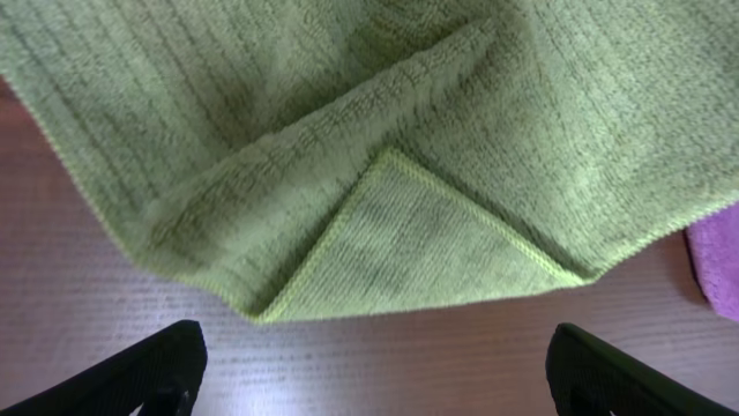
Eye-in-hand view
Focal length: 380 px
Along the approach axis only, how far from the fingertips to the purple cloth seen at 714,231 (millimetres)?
90 millimetres.
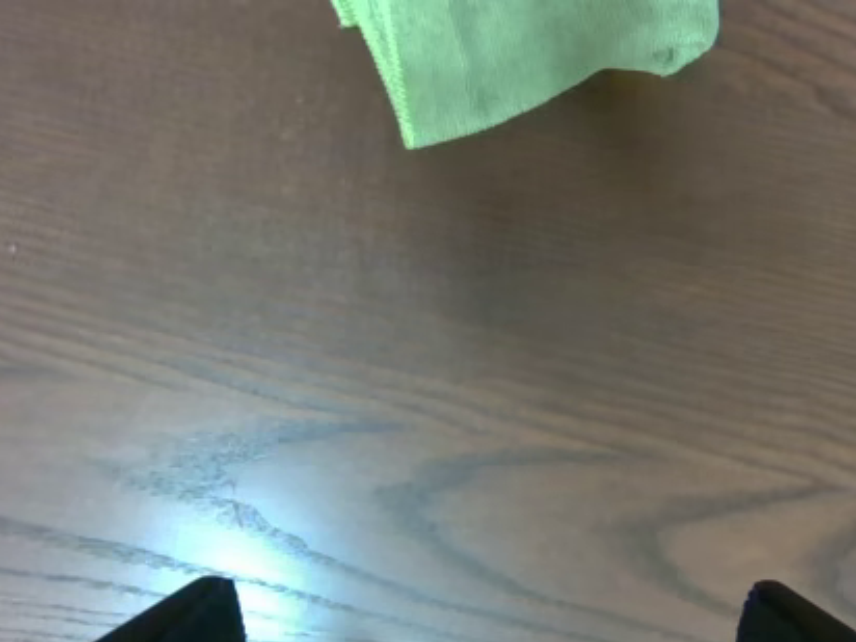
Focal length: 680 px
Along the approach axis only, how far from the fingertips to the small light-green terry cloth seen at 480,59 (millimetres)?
252 millimetres.
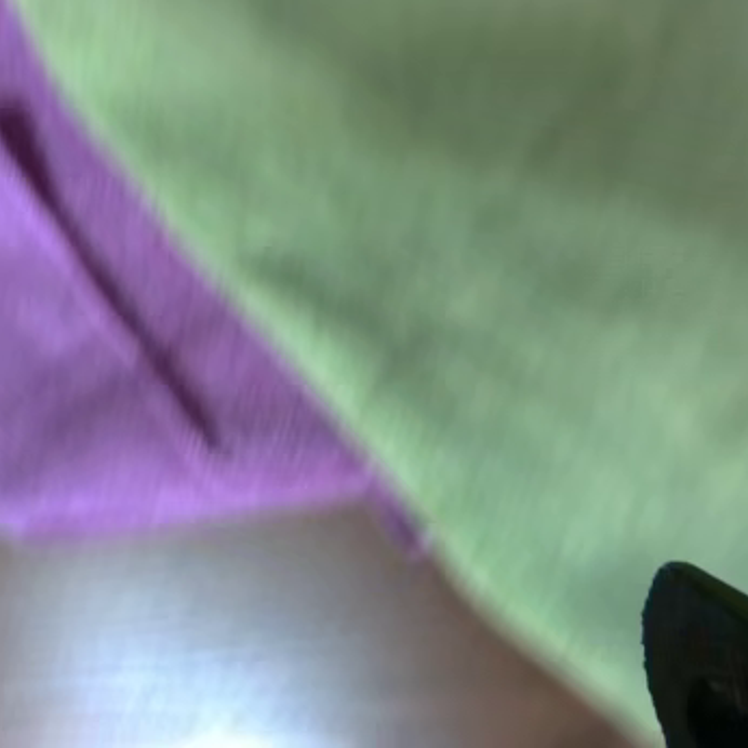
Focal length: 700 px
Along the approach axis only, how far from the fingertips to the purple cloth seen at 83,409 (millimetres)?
123 millimetres.
